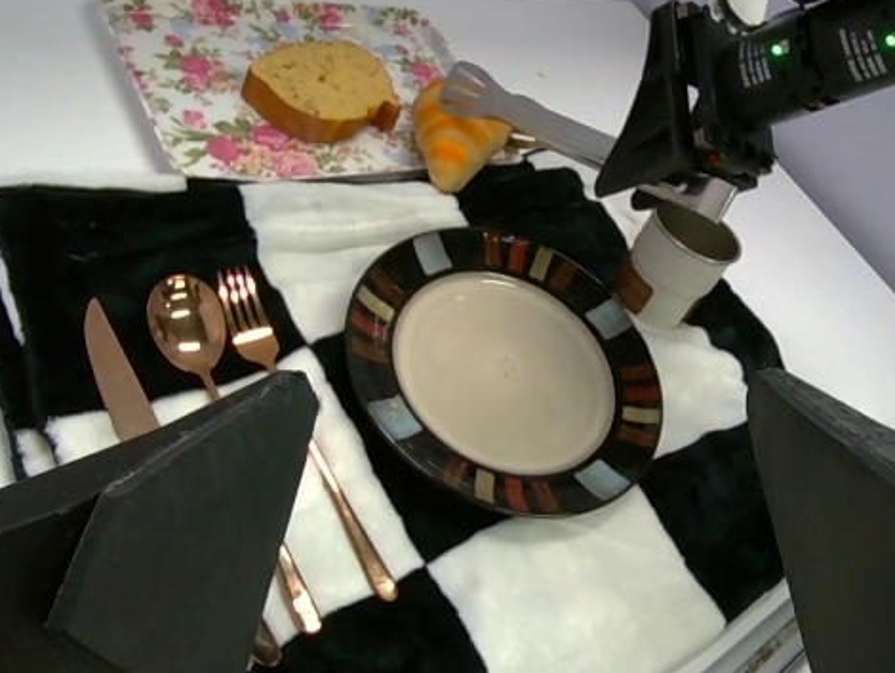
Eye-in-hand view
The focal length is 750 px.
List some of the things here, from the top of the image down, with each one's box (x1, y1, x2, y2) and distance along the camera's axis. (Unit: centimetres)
bread slice: [242, 40, 400, 143]; 57.4 cm
croissant: [411, 80, 512, 193]; 57.1 cm
white cup: [615, 202, 741, 328]; 54.5 cm
round plate: [347, 229, 663, 517]; 49.6 cm
copper fork: [217, 267, 398, 602]; 43.2 cm
copper spoon: [147, 275, 322, 663]; 40.3 cm
copper knife: [84, 297, 282, 667]; 37.0 cm

